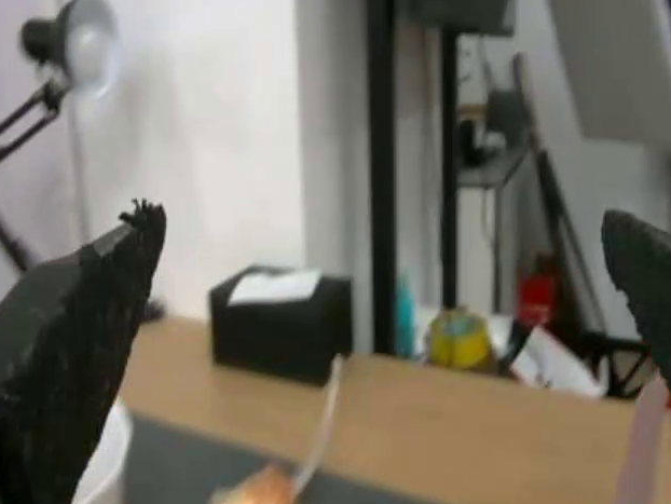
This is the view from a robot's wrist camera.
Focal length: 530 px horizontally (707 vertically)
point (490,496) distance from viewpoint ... 584 millimeters.
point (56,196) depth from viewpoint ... 1114 millimeters.
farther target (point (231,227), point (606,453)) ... Point (231,227).
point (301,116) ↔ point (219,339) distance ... 308 millimeters.
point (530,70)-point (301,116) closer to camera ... Point (301,116).
